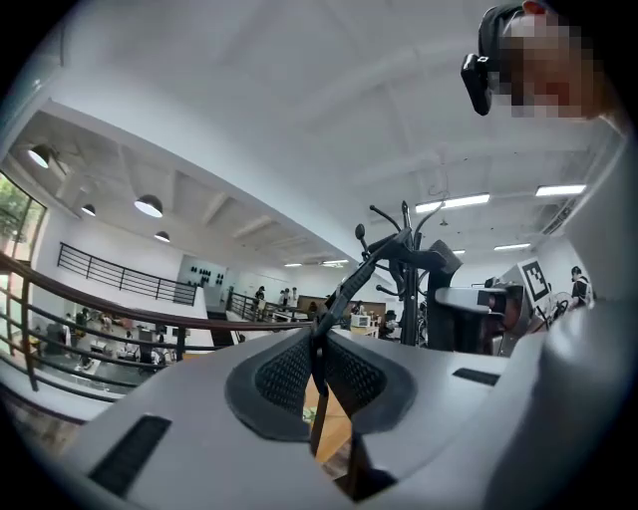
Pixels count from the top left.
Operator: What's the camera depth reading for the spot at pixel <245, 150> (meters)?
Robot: 1.26
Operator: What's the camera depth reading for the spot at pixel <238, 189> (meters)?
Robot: 1.18
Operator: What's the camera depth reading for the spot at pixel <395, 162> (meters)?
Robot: 2.19
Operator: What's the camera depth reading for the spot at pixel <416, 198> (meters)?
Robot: 2.80
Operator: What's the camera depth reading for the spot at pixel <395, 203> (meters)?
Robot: 3.06
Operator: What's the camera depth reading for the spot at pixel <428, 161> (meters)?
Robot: 1.97
